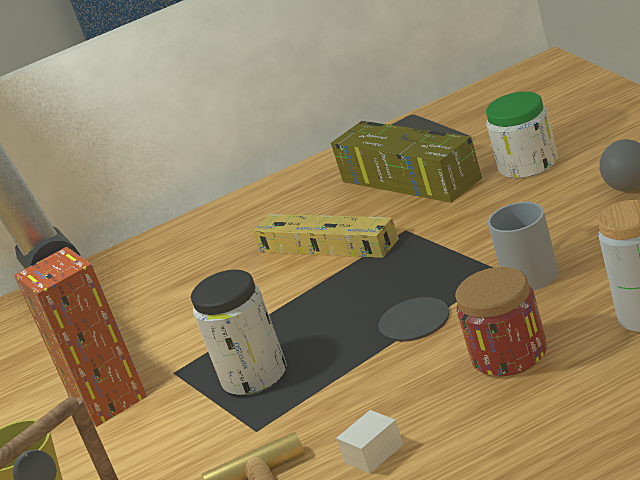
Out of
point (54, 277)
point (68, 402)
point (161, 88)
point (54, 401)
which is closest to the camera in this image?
point (68, 402)

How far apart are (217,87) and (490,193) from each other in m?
0.476

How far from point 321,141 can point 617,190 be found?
1.873 feet

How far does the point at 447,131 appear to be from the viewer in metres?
2.166

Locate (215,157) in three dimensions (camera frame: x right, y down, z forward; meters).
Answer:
(-0.160, -0.126, 2.246)

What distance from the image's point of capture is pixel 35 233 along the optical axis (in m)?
1.753

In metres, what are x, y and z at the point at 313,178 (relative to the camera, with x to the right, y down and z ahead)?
(-0.010, -0.091, 2.178)

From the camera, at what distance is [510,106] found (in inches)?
77.52

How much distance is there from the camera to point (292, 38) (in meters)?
2.225

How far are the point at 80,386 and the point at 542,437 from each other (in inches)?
22.10

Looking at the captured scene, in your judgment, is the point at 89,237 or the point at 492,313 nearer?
the point at 492,313

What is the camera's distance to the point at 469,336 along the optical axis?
5.243 ft

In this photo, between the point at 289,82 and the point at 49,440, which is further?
the point at 289,82

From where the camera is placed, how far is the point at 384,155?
6.678 feet

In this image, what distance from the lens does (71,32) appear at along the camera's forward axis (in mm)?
4653

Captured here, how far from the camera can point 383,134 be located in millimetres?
2080

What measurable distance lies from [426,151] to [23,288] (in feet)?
1.938
